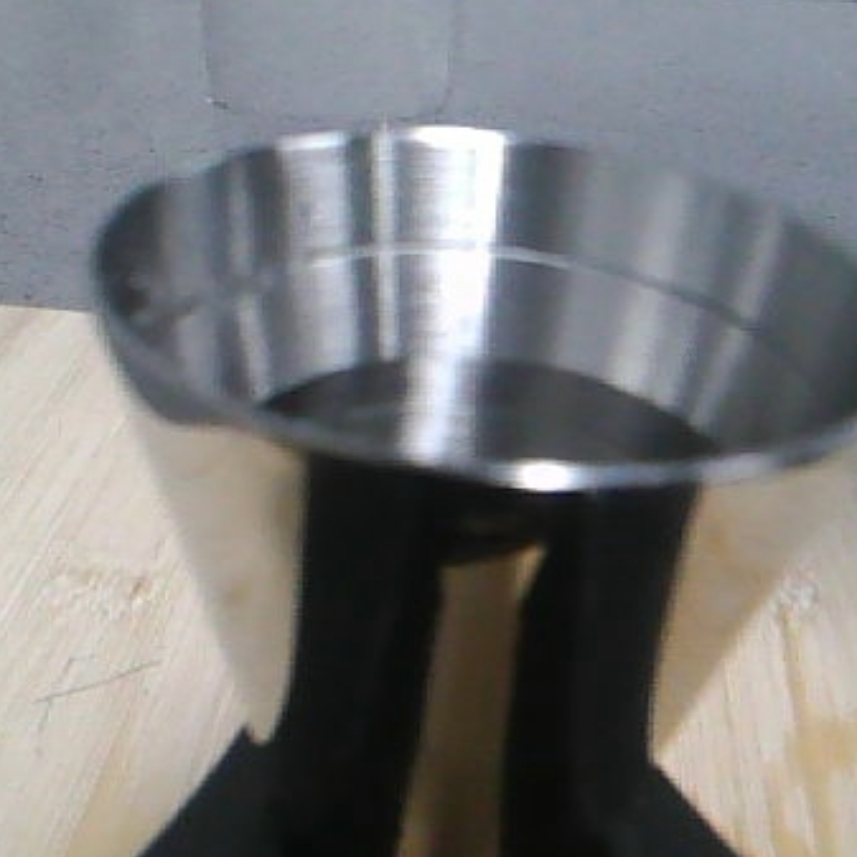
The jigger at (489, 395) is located 40 millimetres from the end effector's fingertips.
